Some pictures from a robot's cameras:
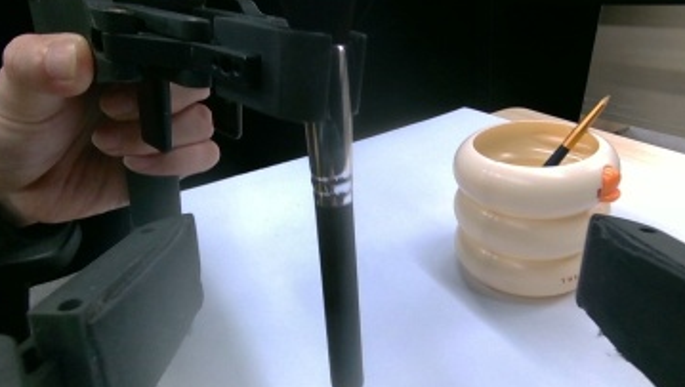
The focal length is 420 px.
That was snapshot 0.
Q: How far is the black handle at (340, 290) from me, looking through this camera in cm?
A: Approx. 13.3 cm
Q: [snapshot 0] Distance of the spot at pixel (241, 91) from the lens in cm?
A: Approx. 12.3 cm
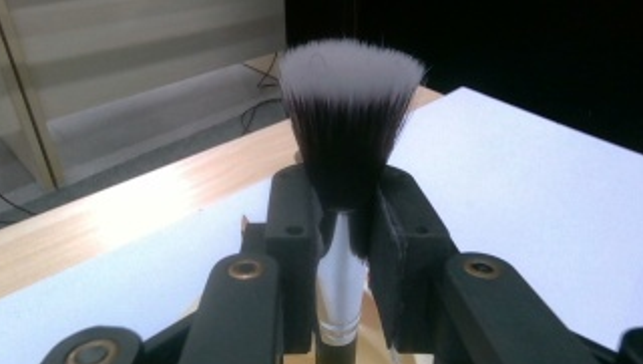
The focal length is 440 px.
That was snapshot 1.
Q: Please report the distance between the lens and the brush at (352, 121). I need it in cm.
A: Approx. 8.0 cm
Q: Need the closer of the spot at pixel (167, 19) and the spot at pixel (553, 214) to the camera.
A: The spot at pixel (553, 214)
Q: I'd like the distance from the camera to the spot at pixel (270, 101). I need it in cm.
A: Approx. 211.3 cm
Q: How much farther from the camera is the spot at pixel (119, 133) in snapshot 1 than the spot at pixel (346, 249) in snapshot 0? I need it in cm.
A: 144.8 cm
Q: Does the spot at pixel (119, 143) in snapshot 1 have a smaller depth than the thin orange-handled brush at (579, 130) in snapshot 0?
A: No
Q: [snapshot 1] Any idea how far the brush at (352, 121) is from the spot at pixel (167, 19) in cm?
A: Approx. 154.6 cm
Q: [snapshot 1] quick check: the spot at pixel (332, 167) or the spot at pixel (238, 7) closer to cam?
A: The spot at pixel (332, 167)
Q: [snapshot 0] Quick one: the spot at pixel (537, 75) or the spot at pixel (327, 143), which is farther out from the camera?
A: The spot at pixel (537, 75)
